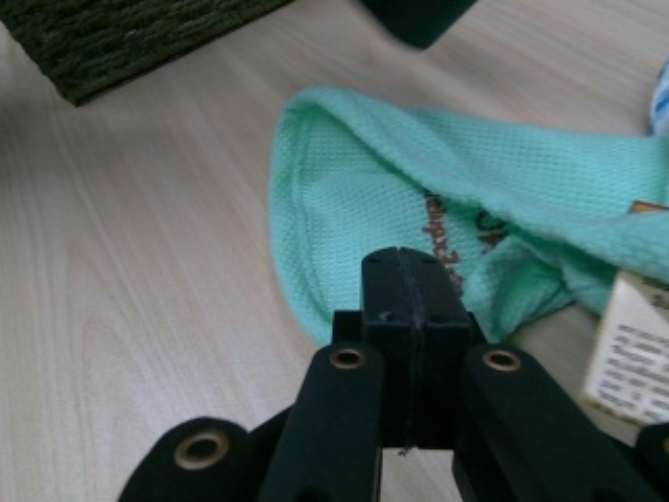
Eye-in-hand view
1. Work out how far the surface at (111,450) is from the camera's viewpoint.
145 mm
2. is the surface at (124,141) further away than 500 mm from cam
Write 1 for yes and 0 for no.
0
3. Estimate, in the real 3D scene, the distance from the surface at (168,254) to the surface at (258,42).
149 mm
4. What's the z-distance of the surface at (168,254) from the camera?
187 mm
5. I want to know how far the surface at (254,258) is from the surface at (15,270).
111 mm
